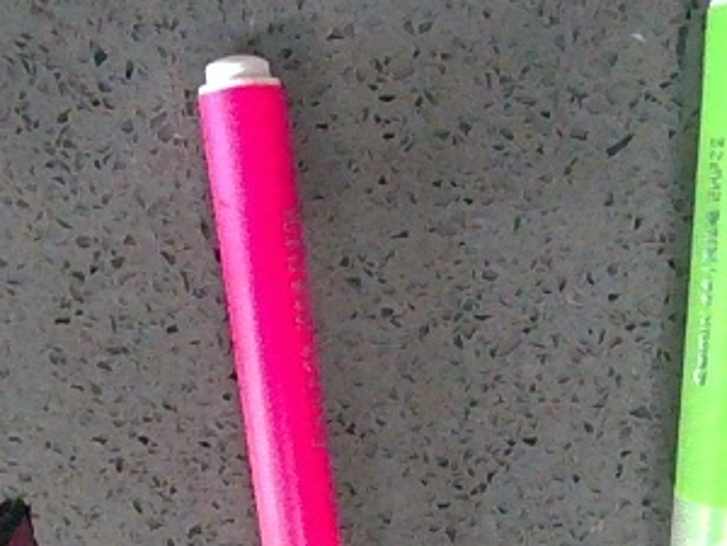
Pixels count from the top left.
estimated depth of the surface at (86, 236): 18.9 cm.
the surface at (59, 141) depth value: 18.8 cm.
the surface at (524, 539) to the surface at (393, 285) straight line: 5.8 cm.
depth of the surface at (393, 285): 18.8 cm.
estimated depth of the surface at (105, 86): 18.6 cm.
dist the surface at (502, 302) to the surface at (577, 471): 3.7 cm.
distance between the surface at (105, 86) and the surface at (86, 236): 2.9 cm.
